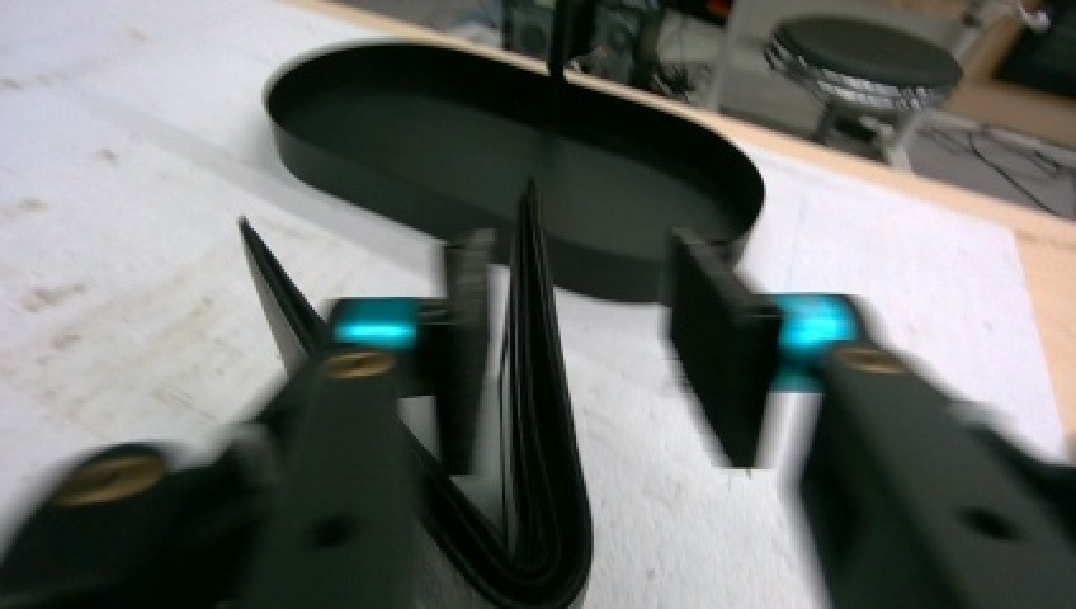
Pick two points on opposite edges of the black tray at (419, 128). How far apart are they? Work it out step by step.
Actual size ≈ 28.6 cm
Edge pixels: (269, 84), (741, 242)
Size in pixels = √((741 − 269)² + (242 − 84)²) = 498 px
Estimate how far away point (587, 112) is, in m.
0.36
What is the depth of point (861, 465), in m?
0.06
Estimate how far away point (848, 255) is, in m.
0.31
